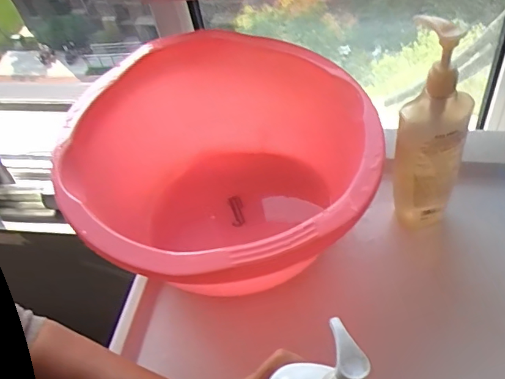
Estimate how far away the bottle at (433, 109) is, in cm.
57.0
